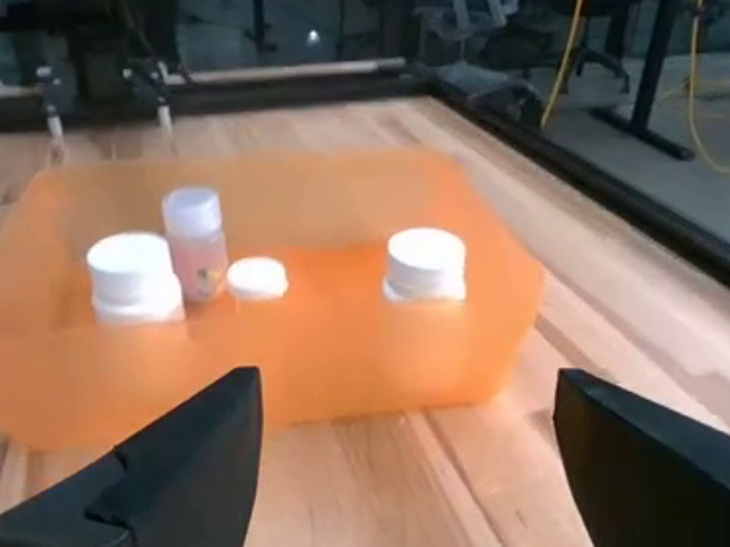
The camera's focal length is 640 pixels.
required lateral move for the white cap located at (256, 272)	Left
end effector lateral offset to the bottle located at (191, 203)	Left 0.102 m
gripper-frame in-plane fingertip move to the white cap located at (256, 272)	Left 0.056 m, down 0.040 m
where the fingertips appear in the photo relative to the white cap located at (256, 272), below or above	Below
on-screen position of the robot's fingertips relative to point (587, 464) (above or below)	Above
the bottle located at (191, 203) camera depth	0.349 m
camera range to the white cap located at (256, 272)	0.285 m
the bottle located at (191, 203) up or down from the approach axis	Down
